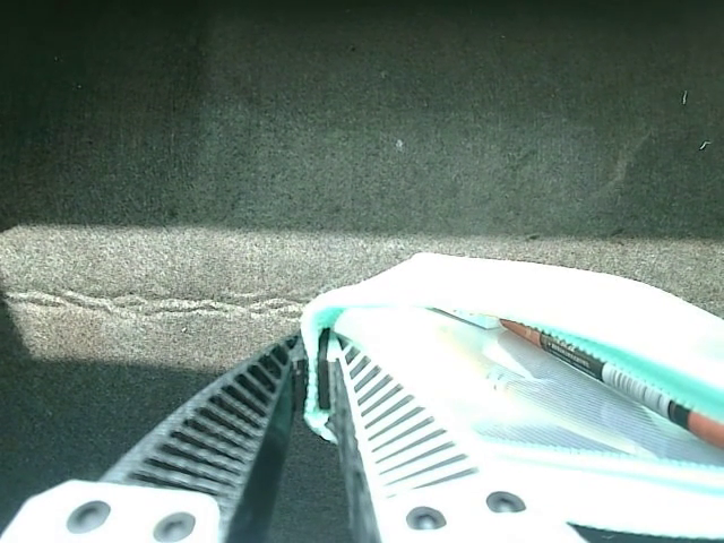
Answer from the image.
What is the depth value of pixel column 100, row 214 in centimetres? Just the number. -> 25.8
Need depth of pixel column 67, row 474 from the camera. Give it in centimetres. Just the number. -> 27.4
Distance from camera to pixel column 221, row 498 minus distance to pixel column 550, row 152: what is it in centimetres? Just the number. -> -16.9
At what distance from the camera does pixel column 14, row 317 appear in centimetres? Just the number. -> 26.5
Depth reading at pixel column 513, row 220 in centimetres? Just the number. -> 25.1
